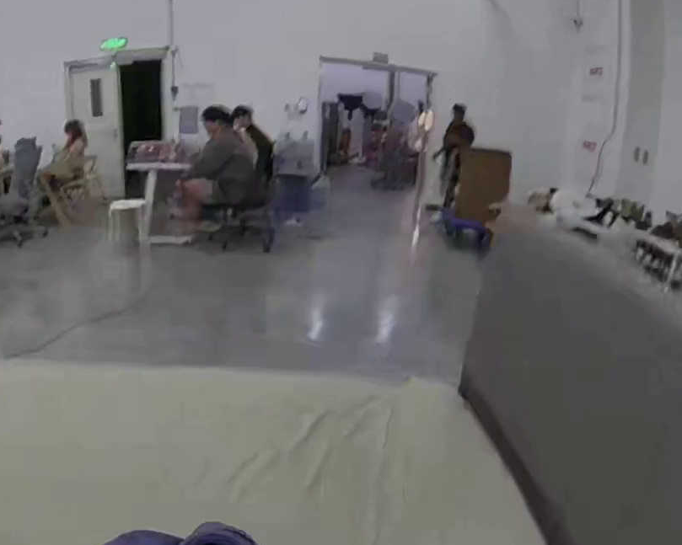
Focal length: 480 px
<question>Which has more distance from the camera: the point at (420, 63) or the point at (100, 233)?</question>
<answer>the point at (420, 63)</answer>
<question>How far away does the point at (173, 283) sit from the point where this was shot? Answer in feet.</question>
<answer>11.0 ft</answer>
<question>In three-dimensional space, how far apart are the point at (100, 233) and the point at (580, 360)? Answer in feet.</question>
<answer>15.6 ft</answer>
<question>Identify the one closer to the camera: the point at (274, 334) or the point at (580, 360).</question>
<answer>the point at (580, 360)</answer>
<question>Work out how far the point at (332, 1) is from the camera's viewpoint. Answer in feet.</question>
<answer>20.8 ft</answer>
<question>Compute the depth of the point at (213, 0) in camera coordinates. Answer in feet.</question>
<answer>19.6 ft</answer>
